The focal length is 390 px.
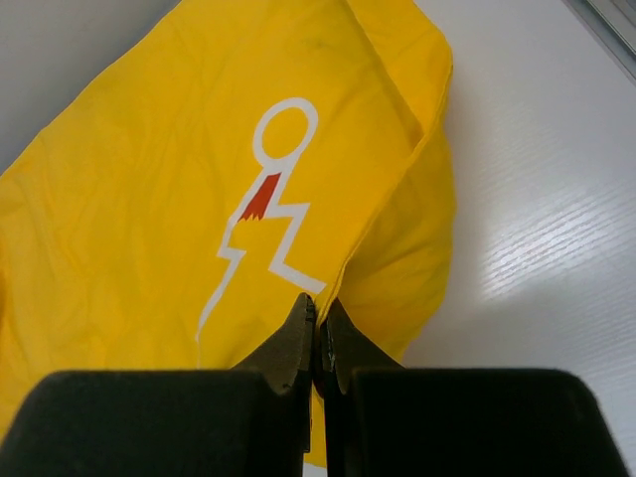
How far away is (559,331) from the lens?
0.835 ft

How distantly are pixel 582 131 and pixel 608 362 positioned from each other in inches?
5.99

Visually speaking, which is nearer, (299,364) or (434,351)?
(299,364)

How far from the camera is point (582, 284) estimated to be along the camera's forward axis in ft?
0.824

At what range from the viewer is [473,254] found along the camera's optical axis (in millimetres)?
284

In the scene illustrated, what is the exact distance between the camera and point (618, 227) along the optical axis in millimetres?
246

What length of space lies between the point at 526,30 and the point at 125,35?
1.573ft

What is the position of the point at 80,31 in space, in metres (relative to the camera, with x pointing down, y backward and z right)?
(-0.266, -0.481, -0.299)

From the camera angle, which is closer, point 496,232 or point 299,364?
point 299,364

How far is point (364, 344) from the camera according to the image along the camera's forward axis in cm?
9.3

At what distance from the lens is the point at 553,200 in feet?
0.867

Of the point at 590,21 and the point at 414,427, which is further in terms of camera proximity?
the point at 590,21

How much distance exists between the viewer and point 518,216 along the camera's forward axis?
10.75 inches

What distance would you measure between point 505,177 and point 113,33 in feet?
1.673

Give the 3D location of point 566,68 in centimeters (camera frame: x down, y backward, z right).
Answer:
(-12.3, -26.9, 17.4)

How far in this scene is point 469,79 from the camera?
0.980 feet

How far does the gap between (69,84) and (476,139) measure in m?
0.548

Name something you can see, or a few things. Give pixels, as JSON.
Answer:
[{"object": "yellow hem", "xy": [383, 214]}]
